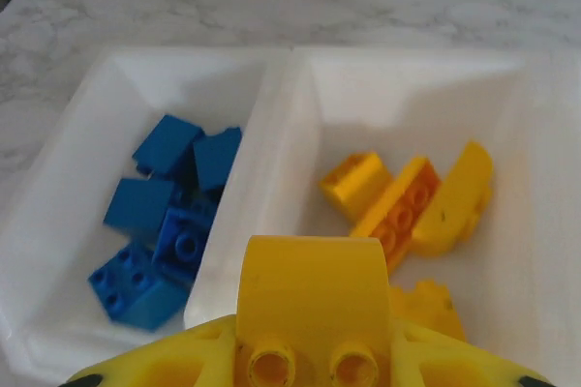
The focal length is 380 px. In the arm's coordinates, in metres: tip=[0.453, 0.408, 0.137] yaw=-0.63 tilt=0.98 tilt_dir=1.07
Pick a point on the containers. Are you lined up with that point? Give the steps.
Containers: pixel (276, 102)
Where the gripper would land if lowered straight down: (312, 338)
Error right in the image ≈ -0.024 m
Error up in the image ≈ 0.113 m
Image right, in the arm's axes = (cos(yaw), sin(yaw)) = (cos(-0.63), sin(-0.63)) = (0.808, -0.589)
Image up, in the arm's axes = (-sin(yaw), cos(yaw)) = (0.589, 0.808)
Move = error right × image right + error up × image up = -0.024 × (0.808, -0.589) + 0.113 × (0.589, 0.808) = (0.047, 0.105) m
New position = tip + move = (0.453, 0.408) + (0.047, 0.105) = (0.500, 0.513) m
Distance to move = √(0.047² + 0.105²) = 0.115 m
Lined up (within 0.02 m)? 0.115 ≥ 0.02, so no
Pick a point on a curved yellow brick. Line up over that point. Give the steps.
Curved yellow brick: pixel (312, 286)
Where the gripper would land if lowered straight down: (312, 338)
Error right in the image ≈ 0.004 m
Error up in the image ≈ 0.007 m
Image right, in the arm's axes = (cos(yaw), sin(yaw)) = (cos(-0.63), sin(-0.63)) = (0.808, -0.589)
Image up, in the arm's axes = (-sin(yaw), cos(yaw)) = (0.589, 0.808)
Move = error right × image right + error up × image up = 0.004 × (0.808, -0.589) + 0.007 × (0.589, 0.808) = (0.007, 0.003) m
New position = tip + move = (0.453, 0.408) + (0.007, 0.003) = (0.460, 0.411) m
Distance to move = √(0.007² + 0.003²) = 0.008 m
Lined up to begin with (within 0.02 m)? 0.008 < 0.02, so yes
